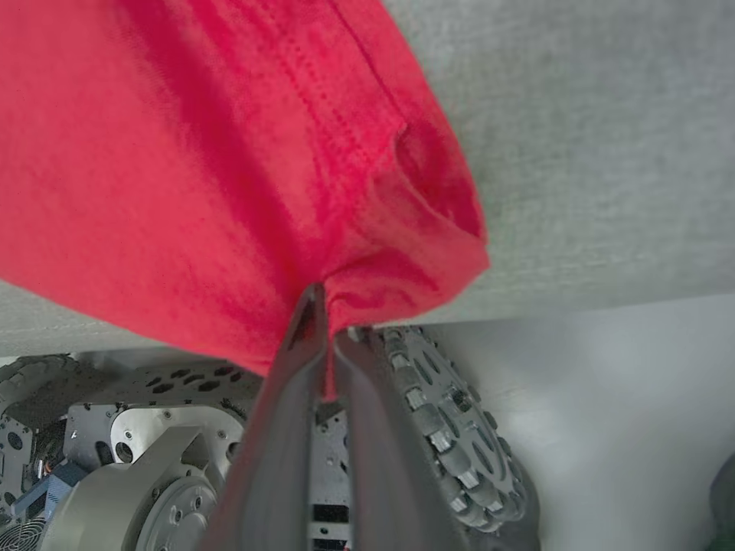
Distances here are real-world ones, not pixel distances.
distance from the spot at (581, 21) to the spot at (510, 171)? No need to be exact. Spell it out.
Three centimetres

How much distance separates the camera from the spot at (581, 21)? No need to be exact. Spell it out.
Eight centimetres

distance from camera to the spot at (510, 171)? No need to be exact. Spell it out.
Nine centimetres

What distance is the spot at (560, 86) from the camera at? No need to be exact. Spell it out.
Eight centimetres

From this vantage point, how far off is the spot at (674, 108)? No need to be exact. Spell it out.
Eight centimetres

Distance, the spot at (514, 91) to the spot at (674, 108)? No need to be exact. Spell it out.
Three centimetres

